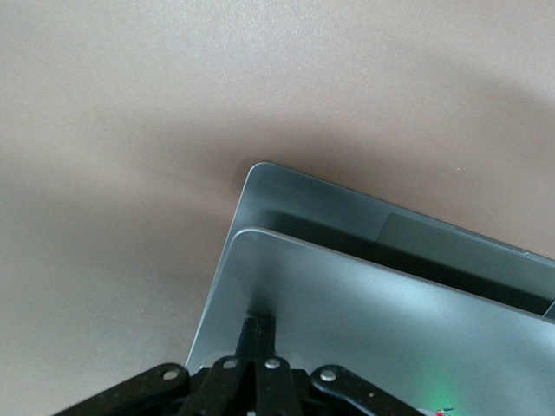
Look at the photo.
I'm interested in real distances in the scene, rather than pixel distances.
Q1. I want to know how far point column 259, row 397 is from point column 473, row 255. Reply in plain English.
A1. Straight line: 6.8 in.

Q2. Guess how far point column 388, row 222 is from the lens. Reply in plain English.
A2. Point column 388, row 222 sits about 7.8 in away.

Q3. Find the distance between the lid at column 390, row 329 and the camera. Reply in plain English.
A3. 7.4 in or so.

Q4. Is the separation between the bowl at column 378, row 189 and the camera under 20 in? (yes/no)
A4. This image doesn't seem to have a bowl in it.

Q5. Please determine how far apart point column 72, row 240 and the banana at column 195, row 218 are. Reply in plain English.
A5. I don't see any banana in this image.

